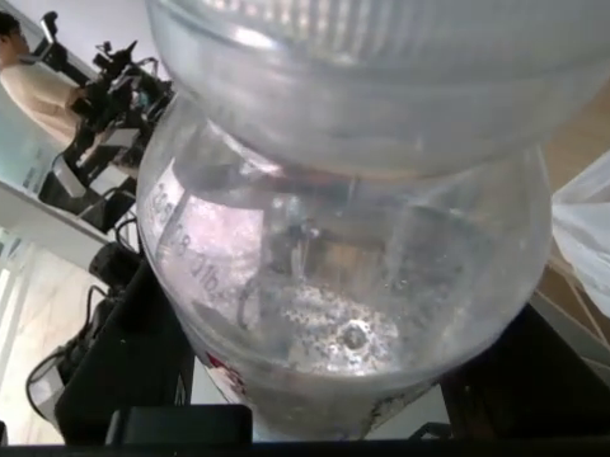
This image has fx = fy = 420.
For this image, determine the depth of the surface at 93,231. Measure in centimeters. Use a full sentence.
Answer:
Looking through the camera, the surface at 93,231 is about 291.2 centimeters away.
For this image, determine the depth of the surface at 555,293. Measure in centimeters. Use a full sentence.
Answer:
Looking through the camera, the surface at 555,293 is about 114.3 centimeters away.
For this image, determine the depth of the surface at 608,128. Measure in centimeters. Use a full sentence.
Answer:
Looking through the camera, the surface at 608,128 is about 62.9 centimeters away.
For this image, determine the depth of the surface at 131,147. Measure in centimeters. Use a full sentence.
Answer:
Looking through the camera, the surface at 131,147 is about 148.7 centimeters away.
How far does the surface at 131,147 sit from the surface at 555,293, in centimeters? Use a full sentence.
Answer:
Going straight from the surface at 555,293 to the surface at 131,147 covers 142.5 centimeters.
